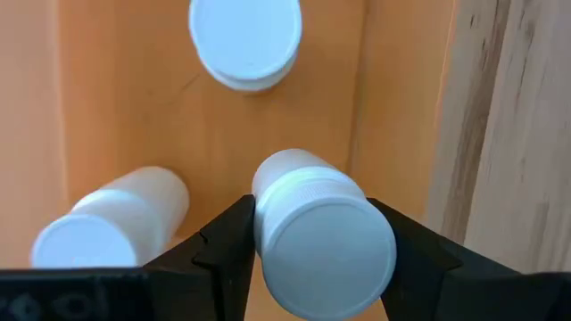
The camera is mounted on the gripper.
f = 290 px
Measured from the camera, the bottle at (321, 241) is 3.0 in away.
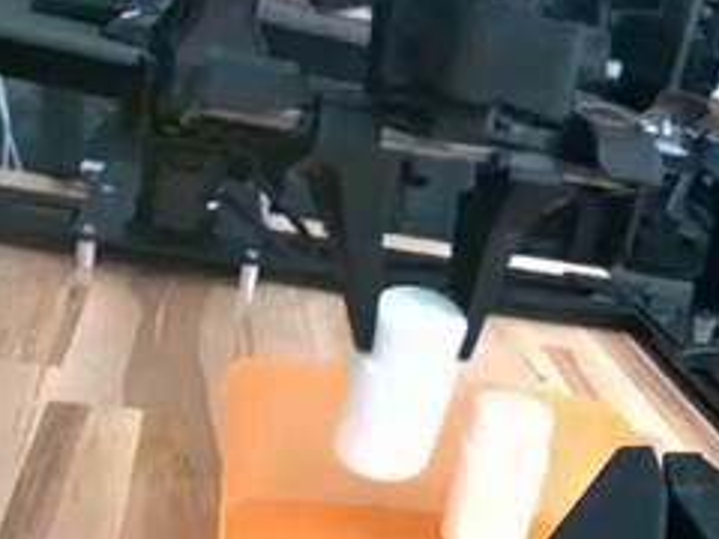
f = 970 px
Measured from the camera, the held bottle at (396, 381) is 14.5 in away.
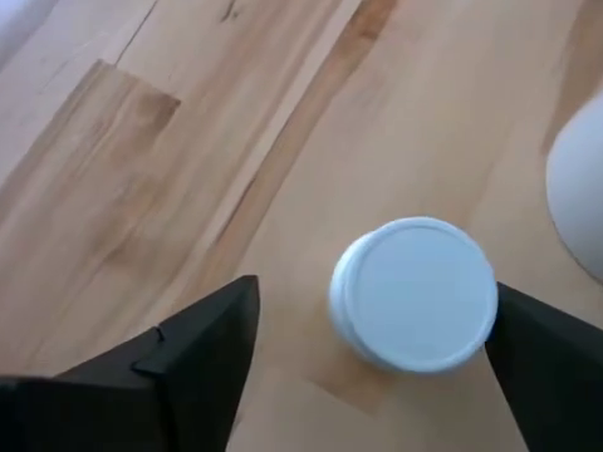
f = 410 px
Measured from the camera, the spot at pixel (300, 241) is 6.6 in away.
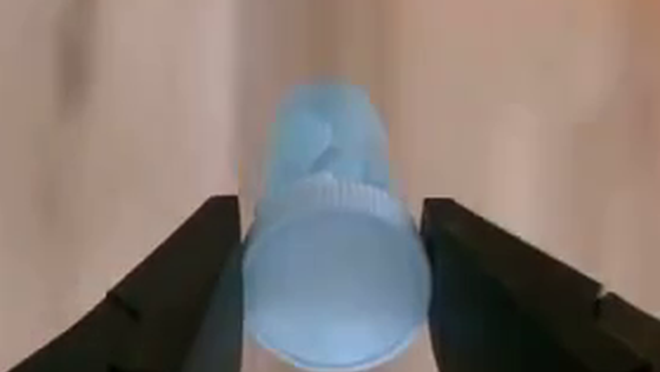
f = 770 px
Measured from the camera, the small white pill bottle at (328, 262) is 4.1 in away.
